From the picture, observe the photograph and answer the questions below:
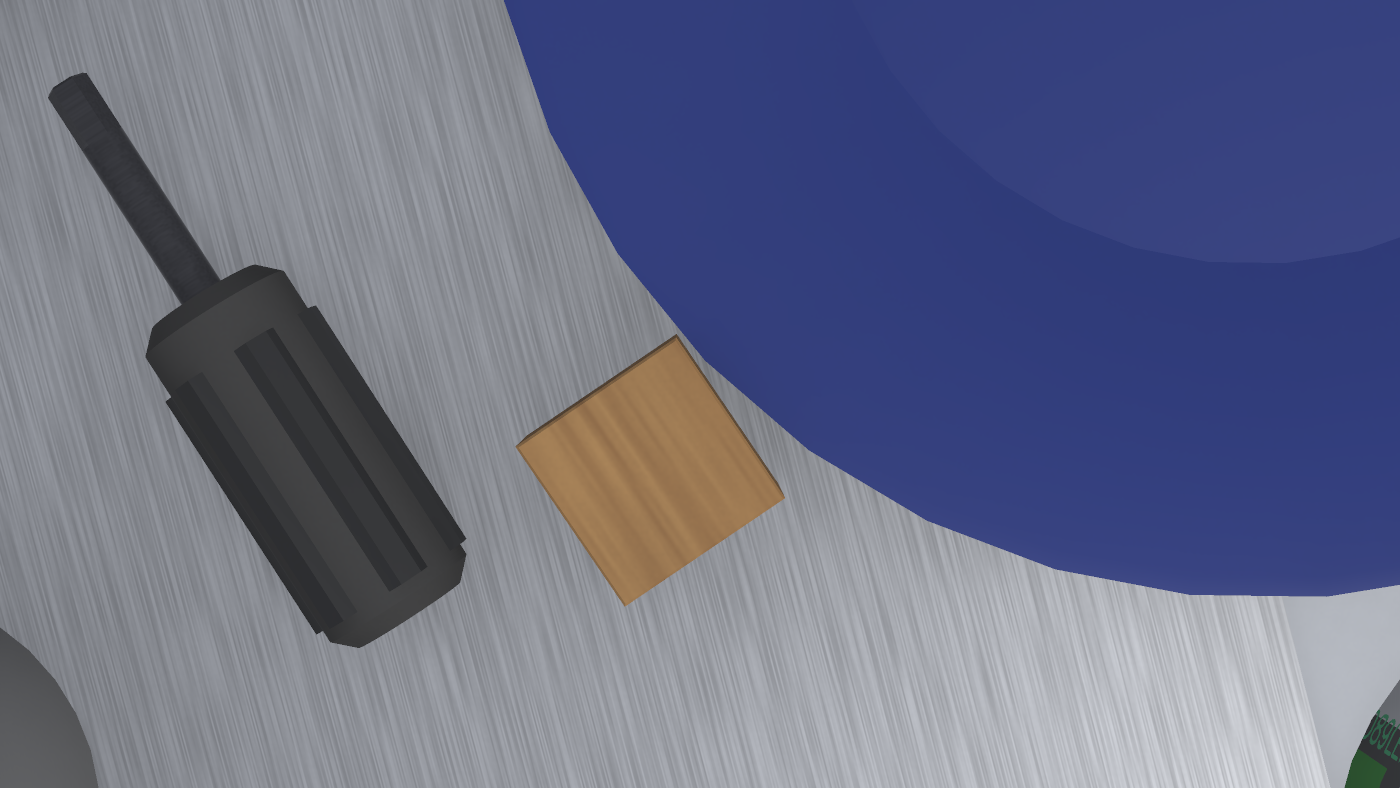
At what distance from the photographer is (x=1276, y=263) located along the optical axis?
1.288ft

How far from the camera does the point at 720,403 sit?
369 millimetres

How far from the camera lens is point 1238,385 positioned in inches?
15.24

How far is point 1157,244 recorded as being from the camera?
1.287 feet

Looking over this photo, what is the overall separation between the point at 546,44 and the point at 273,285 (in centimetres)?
5.4

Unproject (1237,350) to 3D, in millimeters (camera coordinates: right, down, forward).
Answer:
(82, -7, 388)

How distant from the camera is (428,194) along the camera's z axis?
0.395 meters

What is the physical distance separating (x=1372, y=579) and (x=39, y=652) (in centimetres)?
20.4

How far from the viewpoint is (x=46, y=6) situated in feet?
1.291

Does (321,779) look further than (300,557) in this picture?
Yes

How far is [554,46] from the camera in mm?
378

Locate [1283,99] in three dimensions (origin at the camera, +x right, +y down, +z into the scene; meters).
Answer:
(0.089, -0.045, 0.391)

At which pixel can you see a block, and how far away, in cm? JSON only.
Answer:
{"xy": [650, 470], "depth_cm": 36.9}

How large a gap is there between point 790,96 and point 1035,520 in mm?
73

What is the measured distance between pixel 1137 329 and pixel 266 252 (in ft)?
0.440

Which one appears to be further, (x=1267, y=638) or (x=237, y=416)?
(x=1267, y=638)

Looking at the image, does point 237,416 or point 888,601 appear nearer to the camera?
point 237,416

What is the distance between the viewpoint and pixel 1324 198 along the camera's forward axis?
0.392 m
